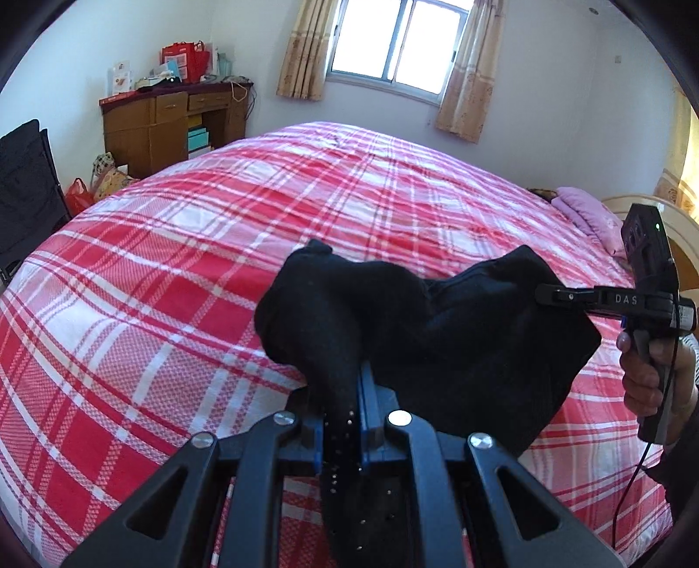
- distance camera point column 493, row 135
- Approx. 1608mm.
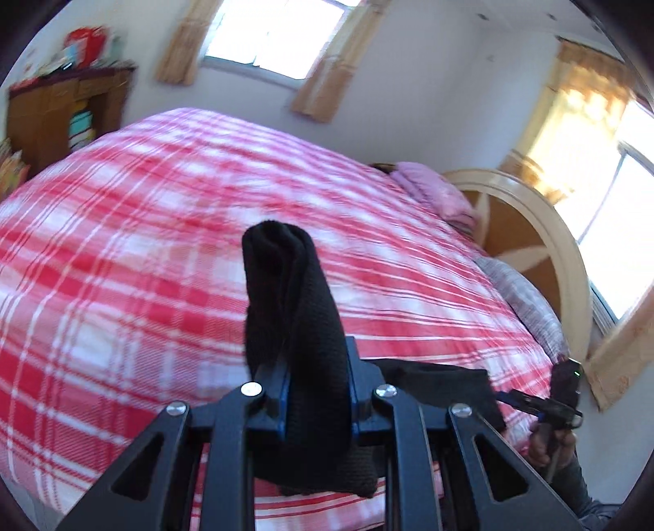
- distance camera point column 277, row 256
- Approx. 130mm.
